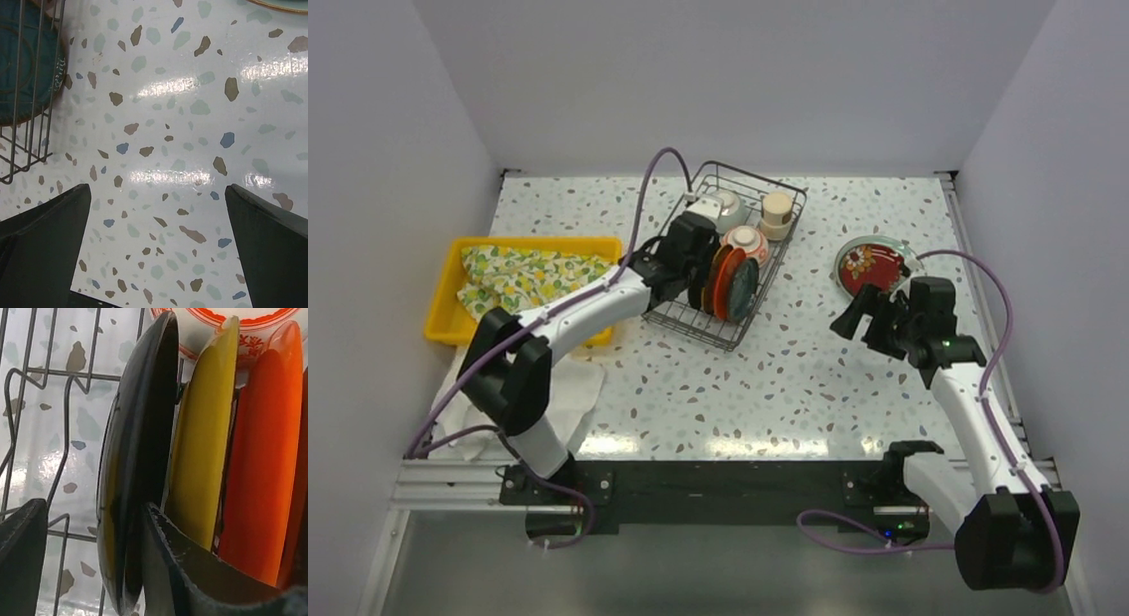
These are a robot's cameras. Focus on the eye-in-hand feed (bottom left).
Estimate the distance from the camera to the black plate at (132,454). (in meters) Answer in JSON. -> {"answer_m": 0.140}
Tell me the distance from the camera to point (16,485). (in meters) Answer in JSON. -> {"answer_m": 0.279}
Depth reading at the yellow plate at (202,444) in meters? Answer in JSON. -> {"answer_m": 0.141}
